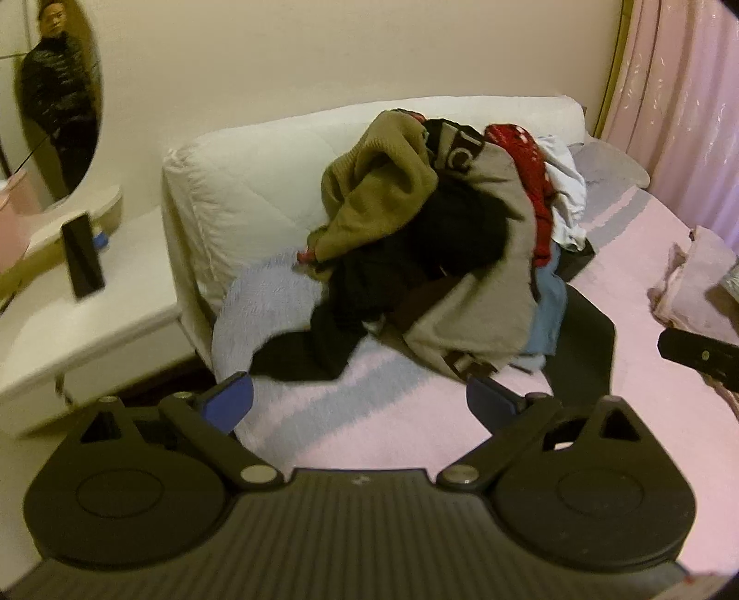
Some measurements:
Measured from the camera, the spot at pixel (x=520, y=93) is 101.0 cm away.
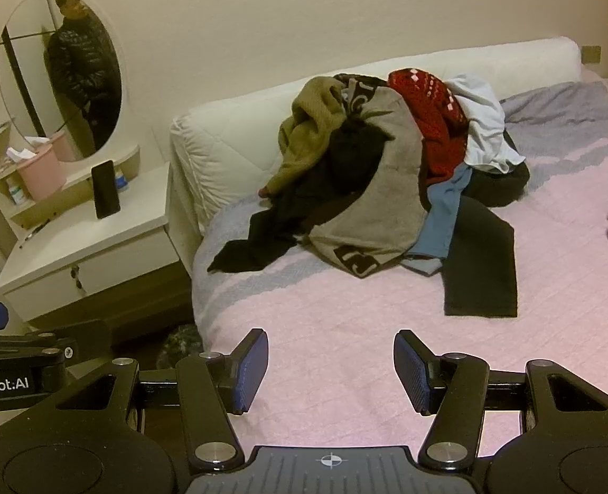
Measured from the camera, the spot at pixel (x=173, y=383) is 8.5 cm away.
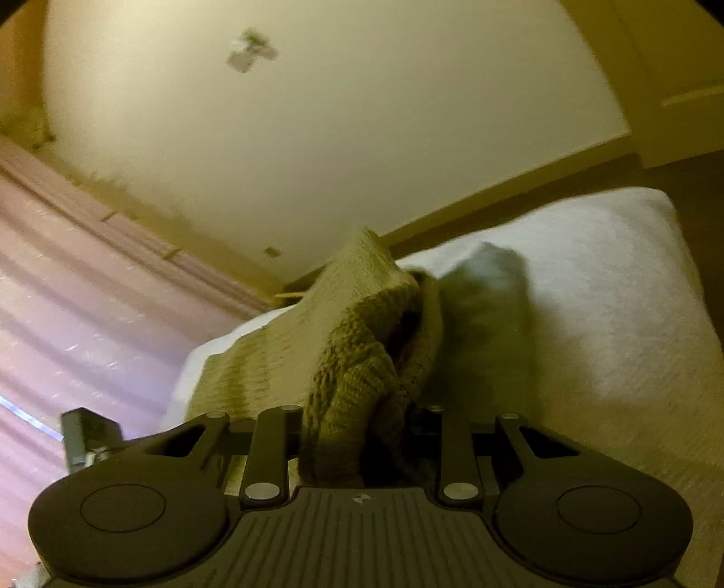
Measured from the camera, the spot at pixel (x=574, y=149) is 85.5 cm away.
